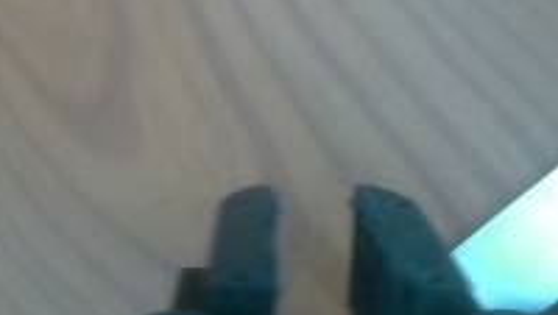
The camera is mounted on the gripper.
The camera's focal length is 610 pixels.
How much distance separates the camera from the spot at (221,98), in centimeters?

About 14.1 cm.

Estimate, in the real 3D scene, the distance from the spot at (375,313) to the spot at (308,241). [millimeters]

About 49 mm.

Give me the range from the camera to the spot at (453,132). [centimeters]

About 13.4 cm.

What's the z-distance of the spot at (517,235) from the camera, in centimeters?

12.5 cm.

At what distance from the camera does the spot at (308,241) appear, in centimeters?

I'd estimate 13.3 cm.

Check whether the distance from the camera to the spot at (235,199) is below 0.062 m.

No.

